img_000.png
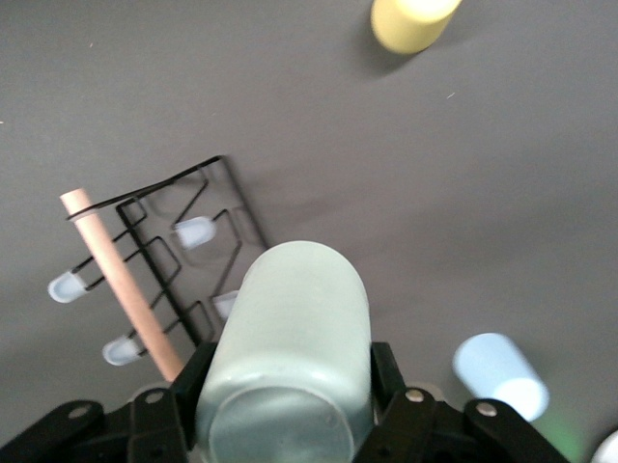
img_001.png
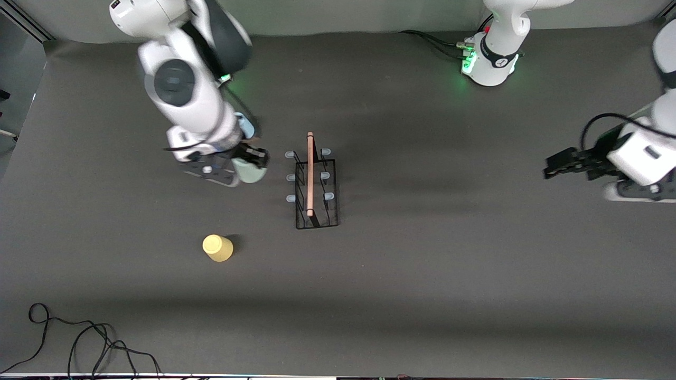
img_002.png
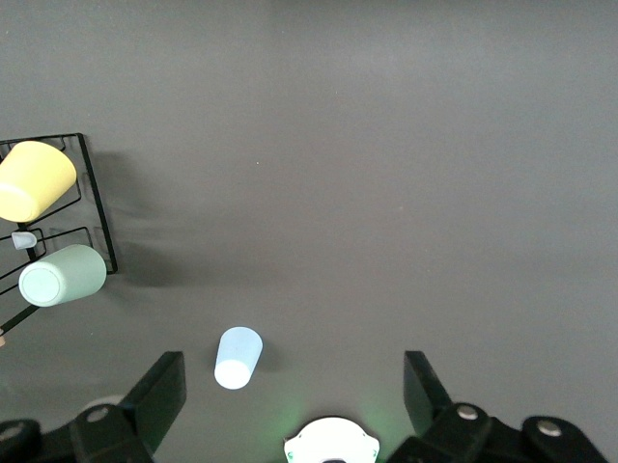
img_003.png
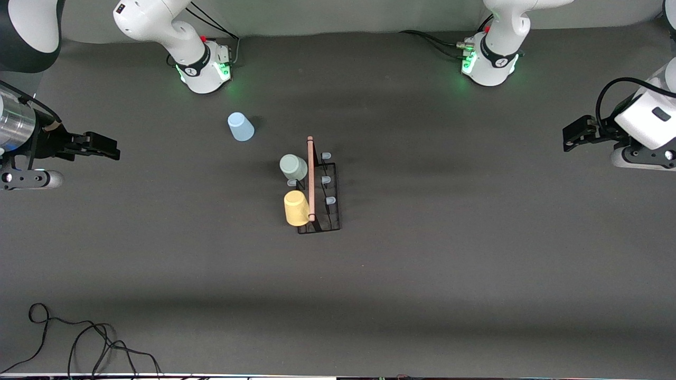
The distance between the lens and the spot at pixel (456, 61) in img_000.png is 39 centimetres.
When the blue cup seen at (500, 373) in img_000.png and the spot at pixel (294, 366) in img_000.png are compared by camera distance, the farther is the blue cup seen at (500, 373) in img_000.png.
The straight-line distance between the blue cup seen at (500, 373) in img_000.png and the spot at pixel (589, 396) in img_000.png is 20 centimetres.
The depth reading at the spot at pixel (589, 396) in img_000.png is 50 centimetres.
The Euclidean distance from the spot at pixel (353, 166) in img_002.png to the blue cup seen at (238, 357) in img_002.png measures 35 centimetres.
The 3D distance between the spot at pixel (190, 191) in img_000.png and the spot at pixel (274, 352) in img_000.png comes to 33 centimetres.
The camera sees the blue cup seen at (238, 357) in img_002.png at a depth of 60 centimetres.
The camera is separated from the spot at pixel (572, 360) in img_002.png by 69 centimetres.
